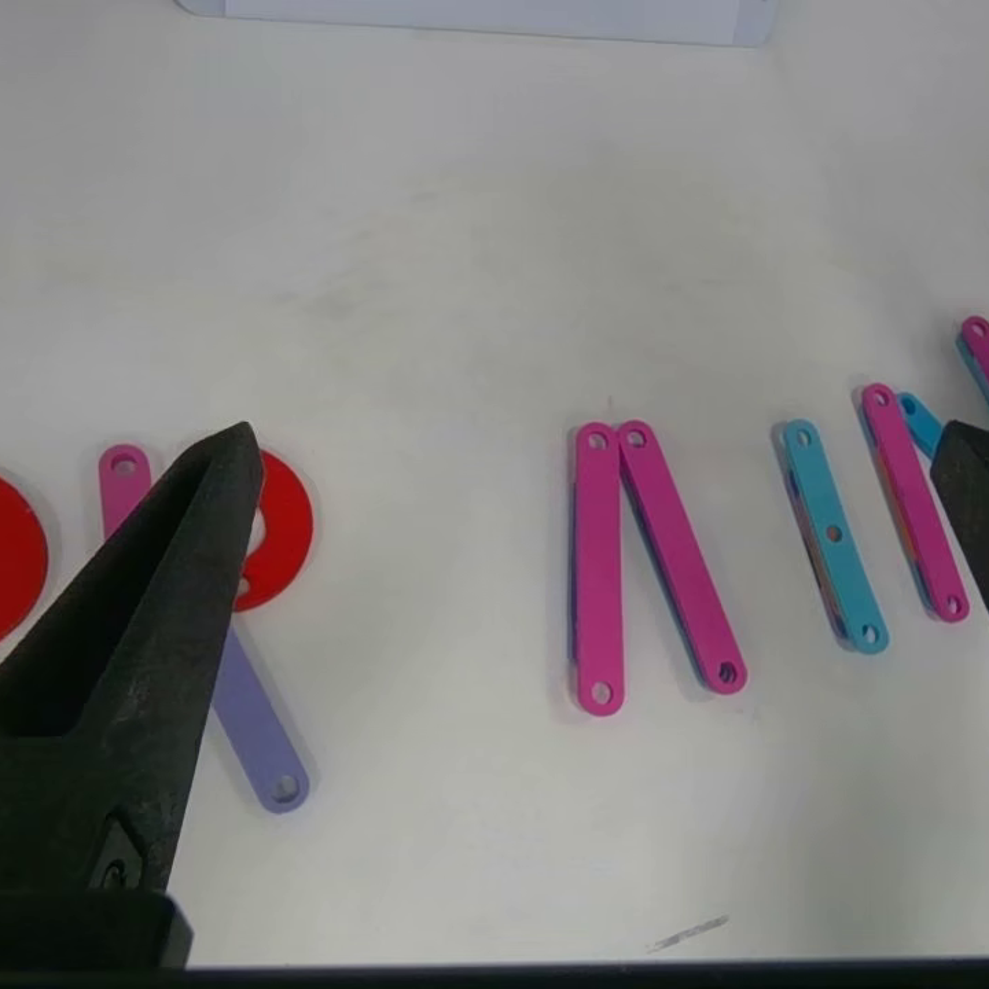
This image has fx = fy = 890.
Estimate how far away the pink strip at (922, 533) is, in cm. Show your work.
Real size ≈ 12.9 cm
Edge pixels: (870, 385), (954, 622)
Size in the image = √((954 − 870)² + (622 − 385)²) = 251 px
Depth = focal length × real size ÷ size in the image = 890 × 12.9 ÷ 251 = 45.7 cm
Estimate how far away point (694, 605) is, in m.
0.389
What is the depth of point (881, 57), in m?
0.586
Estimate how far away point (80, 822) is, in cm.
6.9
